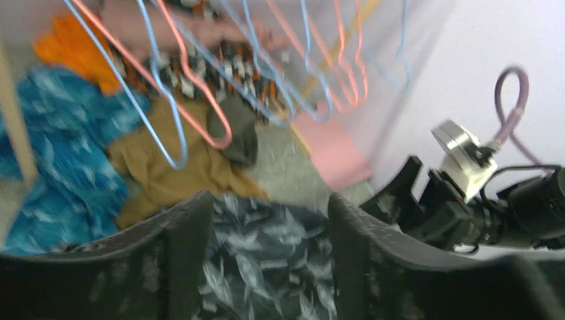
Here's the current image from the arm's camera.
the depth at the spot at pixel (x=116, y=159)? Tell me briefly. 0.500 m, roughly.
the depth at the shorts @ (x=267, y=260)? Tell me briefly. 0.521 m, roughly.
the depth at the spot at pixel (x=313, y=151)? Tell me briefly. 0.857 m, roughly.
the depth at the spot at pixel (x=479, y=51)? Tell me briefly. 0.660 m, roughly.
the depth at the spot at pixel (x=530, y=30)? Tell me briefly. 0.591 m, roughly.
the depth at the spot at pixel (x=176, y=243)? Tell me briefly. 0.098 m, roughly.
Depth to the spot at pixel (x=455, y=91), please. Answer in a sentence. That's 0.713 m.
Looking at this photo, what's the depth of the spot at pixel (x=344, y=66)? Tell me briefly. 0.929 m.
